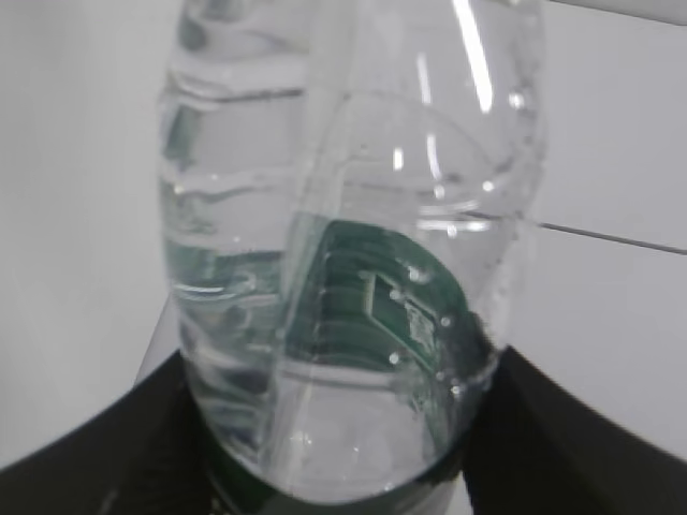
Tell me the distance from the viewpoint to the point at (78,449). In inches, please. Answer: About 2.7 inches
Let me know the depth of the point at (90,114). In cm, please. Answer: About 28.2 centimeters
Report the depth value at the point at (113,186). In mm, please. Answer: About 321 millimeters
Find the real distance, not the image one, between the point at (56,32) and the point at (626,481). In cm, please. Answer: About 27.2 centimeters
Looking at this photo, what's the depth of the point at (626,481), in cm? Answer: About 6.1 centimeters
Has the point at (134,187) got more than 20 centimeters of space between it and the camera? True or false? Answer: True
